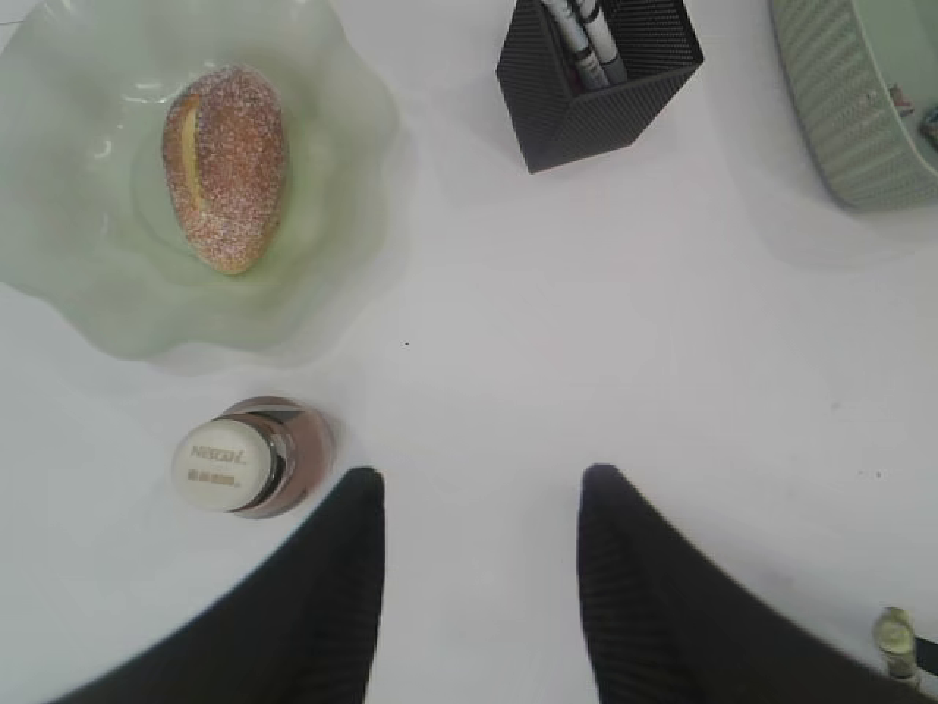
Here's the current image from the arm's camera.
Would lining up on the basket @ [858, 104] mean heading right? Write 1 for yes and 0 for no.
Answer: 1
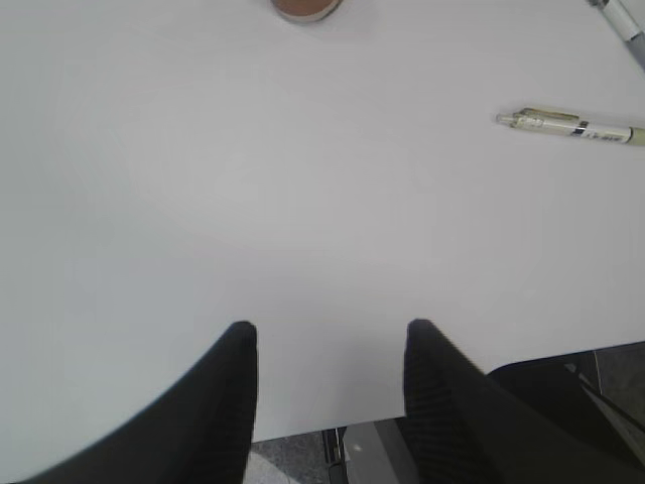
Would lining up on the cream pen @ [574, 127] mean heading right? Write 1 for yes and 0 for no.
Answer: 1
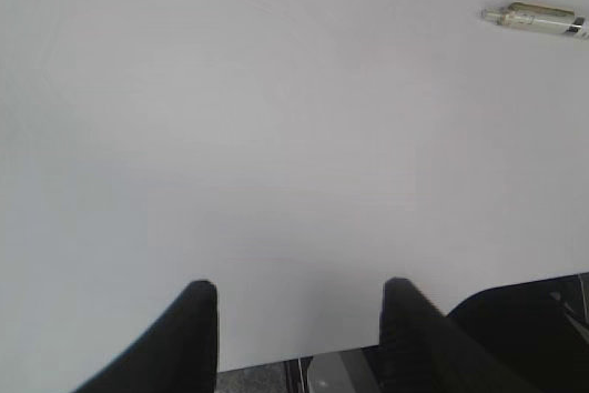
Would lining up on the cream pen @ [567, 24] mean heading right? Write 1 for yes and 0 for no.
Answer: 1
